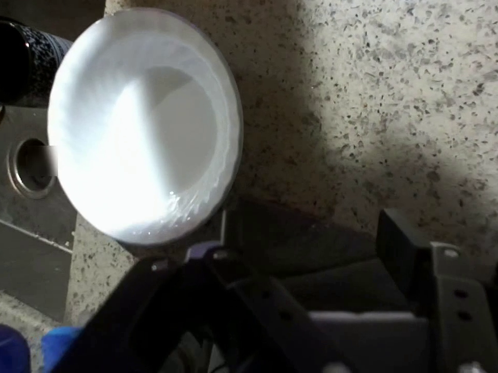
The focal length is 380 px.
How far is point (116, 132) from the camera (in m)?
0.342
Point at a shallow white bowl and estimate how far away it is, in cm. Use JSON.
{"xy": [144, 119], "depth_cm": 33.2}
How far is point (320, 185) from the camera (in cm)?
28.3
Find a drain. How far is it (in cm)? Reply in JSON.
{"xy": [29, 163], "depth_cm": 63.9}
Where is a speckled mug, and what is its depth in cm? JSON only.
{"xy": [22, 52], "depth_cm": 38.8}
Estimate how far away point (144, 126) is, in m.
0.333
